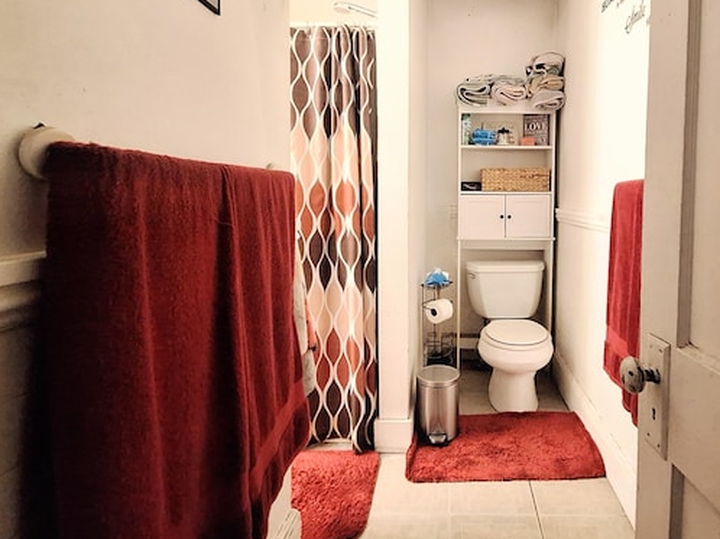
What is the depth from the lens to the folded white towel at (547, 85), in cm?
314.6
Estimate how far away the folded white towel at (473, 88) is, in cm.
325.8
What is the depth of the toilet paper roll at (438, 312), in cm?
274.8
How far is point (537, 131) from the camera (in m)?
3.322
